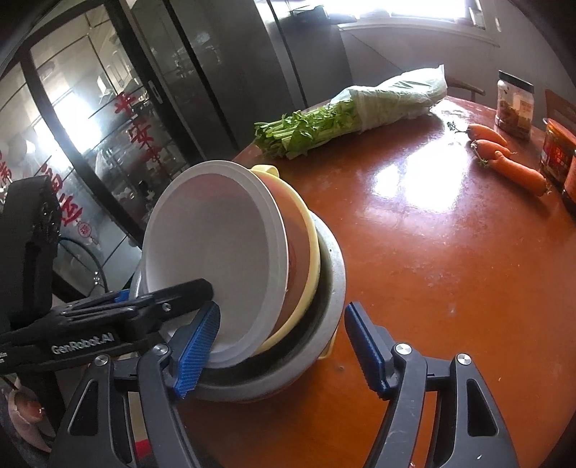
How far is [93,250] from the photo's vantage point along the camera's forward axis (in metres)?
1.203

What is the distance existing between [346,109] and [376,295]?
0.271 metres

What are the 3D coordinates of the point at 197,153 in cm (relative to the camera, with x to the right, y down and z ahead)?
(-65.8, -69.9, 148.8)

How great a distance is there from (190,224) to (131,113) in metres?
1.565

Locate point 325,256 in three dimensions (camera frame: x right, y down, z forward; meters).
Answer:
(0.022, 0.006, 0.118)

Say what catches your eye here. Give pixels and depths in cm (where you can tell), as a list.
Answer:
- yellow bowl (311,266): 10.2 cm
- white bowl (212,259): 14.2 cm
- dark glass door (108,118)

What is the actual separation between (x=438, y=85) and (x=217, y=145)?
1305 millimetres

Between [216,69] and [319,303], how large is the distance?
3.706 feet

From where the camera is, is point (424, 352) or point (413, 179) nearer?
point (424, 352)

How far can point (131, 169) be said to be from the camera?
3.921 ft

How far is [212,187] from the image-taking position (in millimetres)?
123

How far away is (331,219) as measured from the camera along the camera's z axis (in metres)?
0.226

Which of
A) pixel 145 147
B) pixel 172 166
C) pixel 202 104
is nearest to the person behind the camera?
pixel 202 104

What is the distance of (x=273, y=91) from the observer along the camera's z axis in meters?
0.740

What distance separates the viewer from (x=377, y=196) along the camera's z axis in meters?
0.228

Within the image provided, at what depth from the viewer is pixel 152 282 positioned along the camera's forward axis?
5.19 inches

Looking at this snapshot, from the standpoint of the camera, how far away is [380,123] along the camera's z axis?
31.1 cm

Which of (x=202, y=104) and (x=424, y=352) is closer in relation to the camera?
(x=424, y=352)
